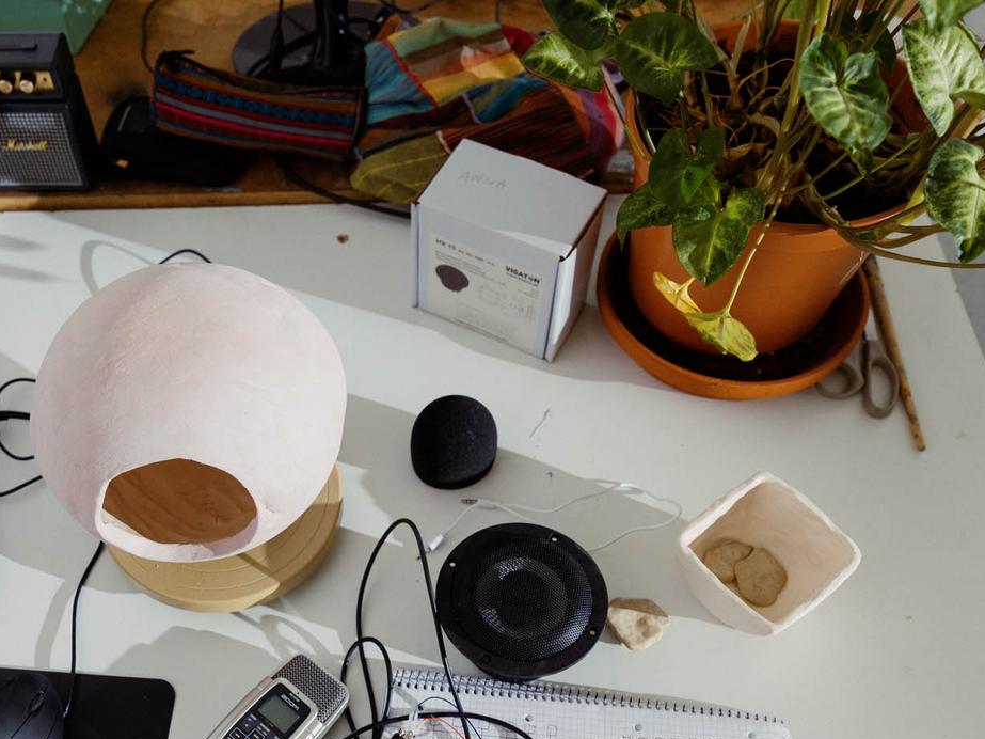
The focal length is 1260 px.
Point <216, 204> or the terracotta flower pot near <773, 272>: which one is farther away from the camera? point <216, 204>
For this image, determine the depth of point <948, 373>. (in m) 1.025
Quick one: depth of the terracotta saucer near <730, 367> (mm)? 1009
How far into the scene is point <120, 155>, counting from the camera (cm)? 114.9
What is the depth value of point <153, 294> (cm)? 78.7
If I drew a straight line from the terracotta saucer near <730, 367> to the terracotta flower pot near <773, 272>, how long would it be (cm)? 11.9
